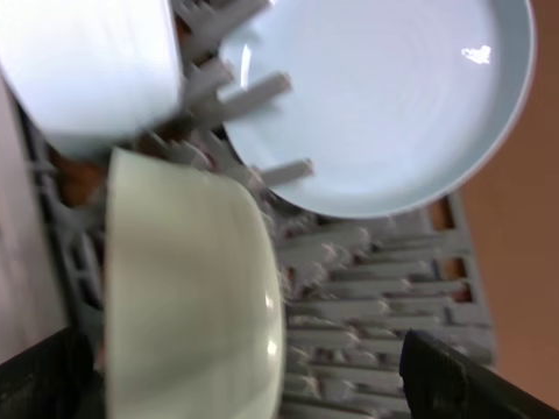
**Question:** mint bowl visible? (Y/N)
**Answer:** Y

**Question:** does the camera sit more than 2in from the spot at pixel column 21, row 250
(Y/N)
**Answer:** Y

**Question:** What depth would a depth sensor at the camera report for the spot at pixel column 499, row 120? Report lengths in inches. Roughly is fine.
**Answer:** The depth is 9in.

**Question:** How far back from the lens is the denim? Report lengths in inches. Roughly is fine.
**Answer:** I can't tell, because I don't see any denim.

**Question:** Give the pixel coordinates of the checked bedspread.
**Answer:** This photo doesn't show any checked bedspread.

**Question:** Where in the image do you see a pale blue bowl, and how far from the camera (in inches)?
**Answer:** column 387, row 99, 10in

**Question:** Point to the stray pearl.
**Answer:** I'd need a view that shows the stray pearl, and this one doesn't.

